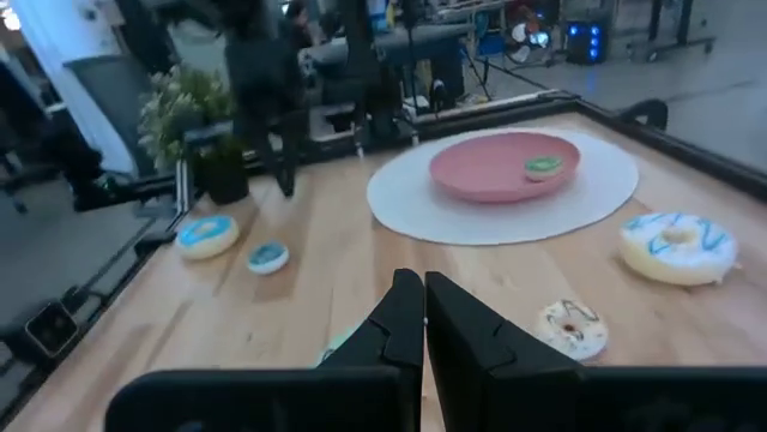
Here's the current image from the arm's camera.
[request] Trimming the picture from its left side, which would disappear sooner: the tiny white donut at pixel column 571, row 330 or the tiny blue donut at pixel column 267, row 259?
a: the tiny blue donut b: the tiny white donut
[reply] a
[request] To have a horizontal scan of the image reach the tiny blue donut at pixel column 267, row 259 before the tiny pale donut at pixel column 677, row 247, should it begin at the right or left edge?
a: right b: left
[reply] b
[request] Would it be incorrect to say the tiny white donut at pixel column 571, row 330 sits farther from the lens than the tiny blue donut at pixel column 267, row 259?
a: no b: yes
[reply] b
